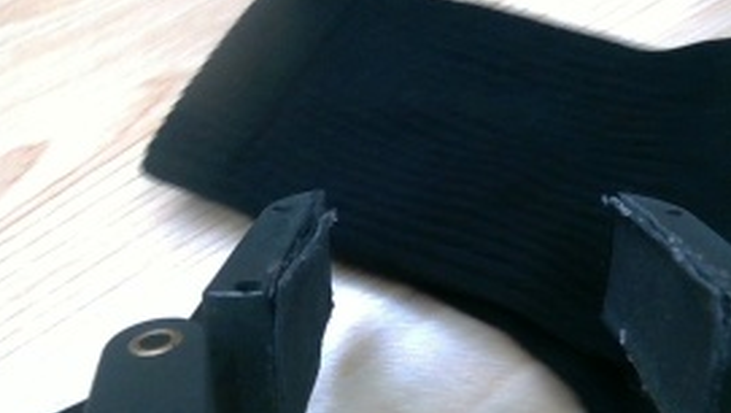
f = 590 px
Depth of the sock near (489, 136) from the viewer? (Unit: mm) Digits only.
125

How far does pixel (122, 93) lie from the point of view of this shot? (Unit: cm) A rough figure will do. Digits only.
16

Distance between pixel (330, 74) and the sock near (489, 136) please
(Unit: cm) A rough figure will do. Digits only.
4

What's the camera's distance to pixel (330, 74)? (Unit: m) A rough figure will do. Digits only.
0.15

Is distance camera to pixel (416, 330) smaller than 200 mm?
Yes

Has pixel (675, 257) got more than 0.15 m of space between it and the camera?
No

